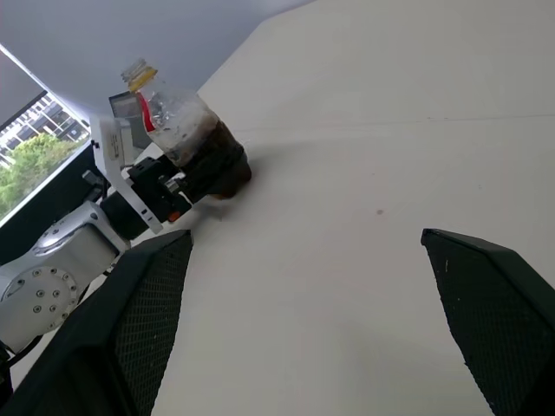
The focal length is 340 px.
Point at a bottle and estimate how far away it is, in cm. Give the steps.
Location: (186, 129)
Edges: (142, 59), (231, 197)
Apparent span = √((231 − 142)² + (197 − 59)²) = 164 px
Actual span ≈ 15.8 cm
Distance = focal length × actual span ÷ apparent span = 340 × 15.8 ÷ 164 = 32.8 cm
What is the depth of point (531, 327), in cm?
6.1
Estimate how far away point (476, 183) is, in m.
0.23
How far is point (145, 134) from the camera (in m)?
0.32
